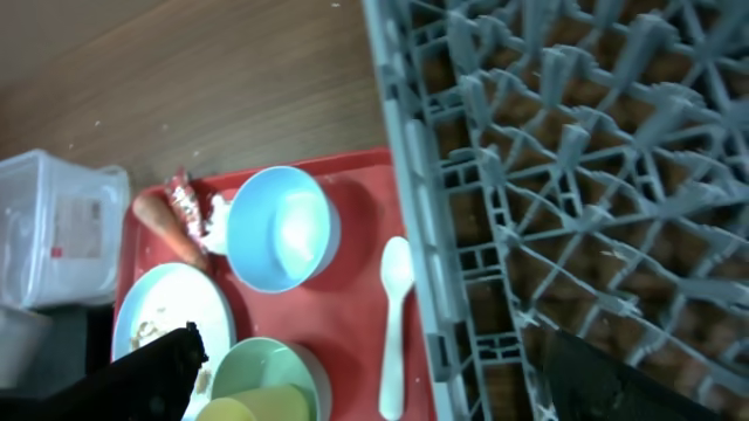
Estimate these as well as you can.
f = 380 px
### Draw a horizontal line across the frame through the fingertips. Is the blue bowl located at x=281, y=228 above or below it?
In the frame, the blue bowl located at x=281, y=228 is above the fingertips.

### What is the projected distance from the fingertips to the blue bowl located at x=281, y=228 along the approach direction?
28.6 centimeters more.

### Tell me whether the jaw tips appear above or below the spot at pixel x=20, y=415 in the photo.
The jaw tips appear above the spot at pixel x=20, y=415 in the photo.

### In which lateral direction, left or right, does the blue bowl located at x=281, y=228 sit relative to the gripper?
Looks like left.

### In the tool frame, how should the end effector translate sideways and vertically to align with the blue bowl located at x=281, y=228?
It's 9.7 centimeters left and 11.5 centimeters down.

